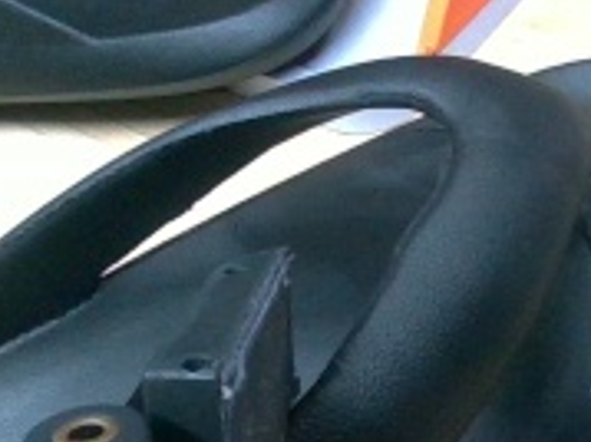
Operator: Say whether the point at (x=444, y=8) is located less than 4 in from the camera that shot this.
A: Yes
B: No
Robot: B
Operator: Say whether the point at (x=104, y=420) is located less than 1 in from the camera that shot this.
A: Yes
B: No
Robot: B
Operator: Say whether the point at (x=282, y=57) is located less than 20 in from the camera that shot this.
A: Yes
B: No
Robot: A
